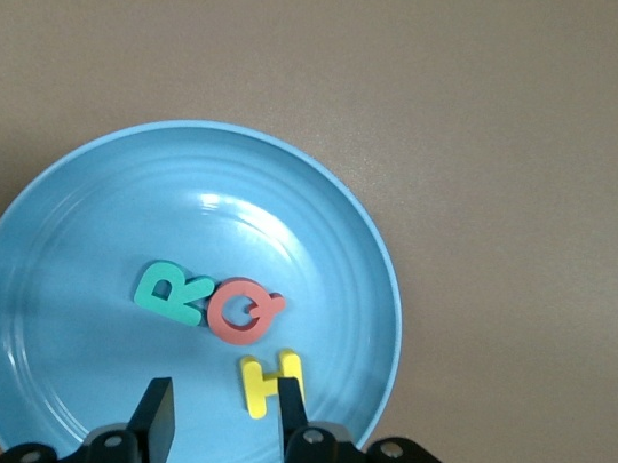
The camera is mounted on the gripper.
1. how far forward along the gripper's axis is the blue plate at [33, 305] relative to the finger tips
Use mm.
46 mm
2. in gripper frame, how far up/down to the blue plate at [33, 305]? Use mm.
23 mm up
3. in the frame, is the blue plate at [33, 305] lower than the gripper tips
no
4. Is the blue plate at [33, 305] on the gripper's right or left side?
left
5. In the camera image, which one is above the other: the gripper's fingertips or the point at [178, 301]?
the point at [178, 301]
